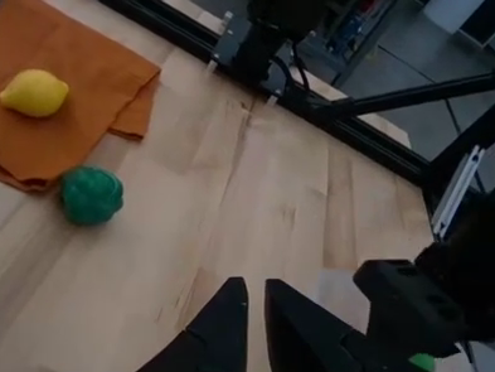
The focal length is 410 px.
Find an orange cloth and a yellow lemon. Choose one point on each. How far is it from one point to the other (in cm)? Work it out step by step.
Orange cloth: at (22, 149), depth ≈ 36.2 cm
Yellow lemon: at (33, 95), depth ≈ 37.5 cm
Offset in the image plane ≈ 5.3 cm
Depth offset = 37.5 - 36.2 = 1.3 cm
Distance = √(offset in the image plane² + depth offset²) = √(5.3² + 1.3²) = 5.5 cm
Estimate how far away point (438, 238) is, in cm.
62.5
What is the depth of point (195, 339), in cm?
7.1
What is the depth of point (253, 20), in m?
0.584
